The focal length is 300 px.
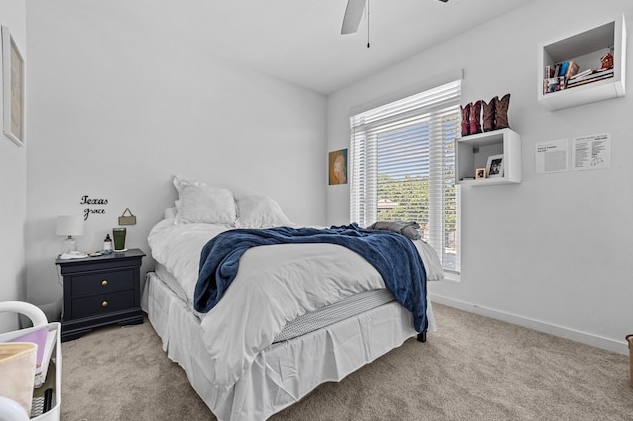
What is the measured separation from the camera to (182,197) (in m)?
2.88

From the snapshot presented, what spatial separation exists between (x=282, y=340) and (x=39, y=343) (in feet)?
2.94

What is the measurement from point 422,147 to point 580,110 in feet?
4.36

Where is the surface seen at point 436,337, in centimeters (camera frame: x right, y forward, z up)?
(90, 229, -95)

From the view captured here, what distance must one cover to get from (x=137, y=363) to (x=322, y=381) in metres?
1.19

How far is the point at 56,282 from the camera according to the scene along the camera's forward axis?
8.21ft

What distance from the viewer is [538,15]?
96.7 inches

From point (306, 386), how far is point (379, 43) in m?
3.12

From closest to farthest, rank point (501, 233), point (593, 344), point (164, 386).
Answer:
point (164, 386) → point (593, 344) → point (501, 233)

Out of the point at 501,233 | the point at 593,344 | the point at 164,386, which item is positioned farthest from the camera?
the point at 501,233

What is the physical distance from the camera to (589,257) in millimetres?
2218

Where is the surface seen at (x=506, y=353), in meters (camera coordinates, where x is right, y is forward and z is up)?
(1.28, 2.04, -0.96)

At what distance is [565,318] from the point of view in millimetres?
2323

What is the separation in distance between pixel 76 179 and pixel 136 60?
1245mm

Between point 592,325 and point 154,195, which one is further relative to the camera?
point 154,195

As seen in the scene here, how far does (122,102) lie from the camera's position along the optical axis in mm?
2817

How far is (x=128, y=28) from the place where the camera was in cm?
285

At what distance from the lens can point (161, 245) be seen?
2330 mm

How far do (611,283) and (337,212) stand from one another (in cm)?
286

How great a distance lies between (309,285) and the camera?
1.43 m

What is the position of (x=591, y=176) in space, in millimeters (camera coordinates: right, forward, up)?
(1996, 2203, 247)

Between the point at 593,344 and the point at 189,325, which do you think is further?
the point at 593,344
